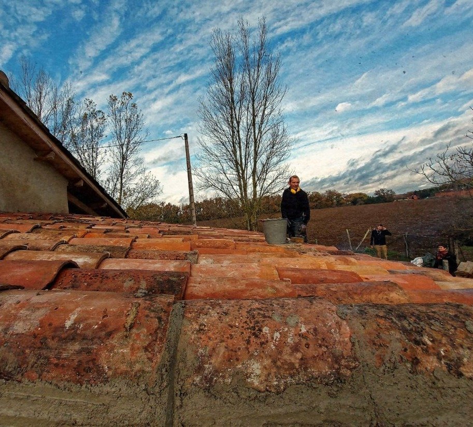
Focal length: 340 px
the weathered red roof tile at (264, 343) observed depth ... 719 mm
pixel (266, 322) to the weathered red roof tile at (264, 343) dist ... 42 mm
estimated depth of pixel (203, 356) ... 713 mm
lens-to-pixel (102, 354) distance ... 706 mm
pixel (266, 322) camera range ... 730 mm
